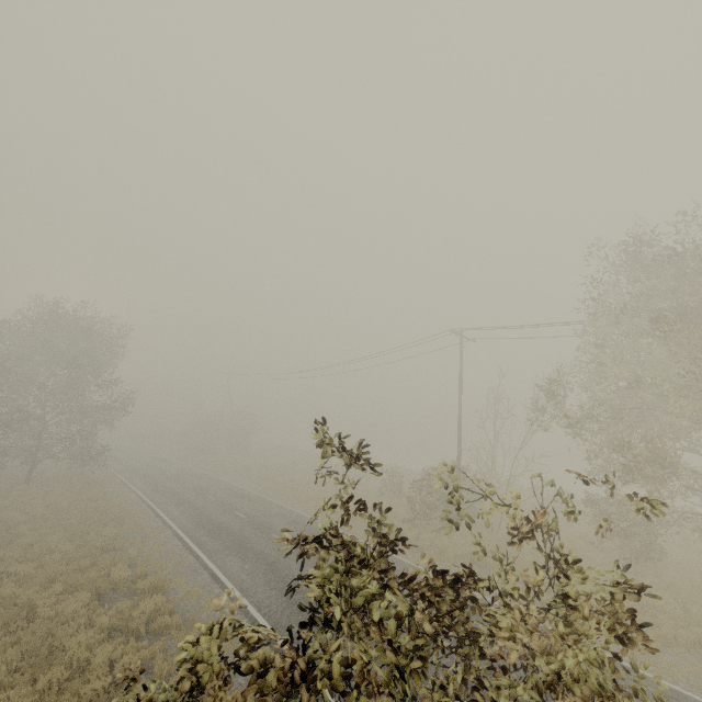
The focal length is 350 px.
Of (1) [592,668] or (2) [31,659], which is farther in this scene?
(2) [31,659]

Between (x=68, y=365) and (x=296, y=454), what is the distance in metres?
29.5

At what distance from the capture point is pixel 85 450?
2588 cm

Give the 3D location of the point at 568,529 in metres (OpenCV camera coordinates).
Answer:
(13.89, 11.37, 22.39)

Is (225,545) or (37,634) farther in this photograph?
(225,545)

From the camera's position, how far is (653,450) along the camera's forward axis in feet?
42.3

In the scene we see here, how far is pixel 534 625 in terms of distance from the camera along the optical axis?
3545 mm

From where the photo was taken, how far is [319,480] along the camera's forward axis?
32.7 metres

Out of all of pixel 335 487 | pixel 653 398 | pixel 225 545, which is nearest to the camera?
pixel 653 398

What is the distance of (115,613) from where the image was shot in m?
10.8

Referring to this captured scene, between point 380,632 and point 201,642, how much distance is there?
5.98 ft

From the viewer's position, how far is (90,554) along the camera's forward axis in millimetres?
15133

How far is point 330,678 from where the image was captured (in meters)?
3.00

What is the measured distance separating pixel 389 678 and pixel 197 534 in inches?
719

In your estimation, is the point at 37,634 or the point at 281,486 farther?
the point at 281,486

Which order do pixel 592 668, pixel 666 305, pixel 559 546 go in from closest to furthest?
pixel 592 668 → pixel 559 546 → pixel 666 305

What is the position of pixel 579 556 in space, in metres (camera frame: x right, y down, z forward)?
(10.76, 9.68, 16.52)

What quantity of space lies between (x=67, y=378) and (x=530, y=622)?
32428mm

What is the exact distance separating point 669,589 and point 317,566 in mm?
18221

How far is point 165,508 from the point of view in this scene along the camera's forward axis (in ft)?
72.4

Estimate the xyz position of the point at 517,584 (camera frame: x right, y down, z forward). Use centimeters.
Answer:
(636, 892, 1344)

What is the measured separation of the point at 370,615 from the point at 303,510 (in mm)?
22002

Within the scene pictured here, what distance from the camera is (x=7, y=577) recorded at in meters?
13.1
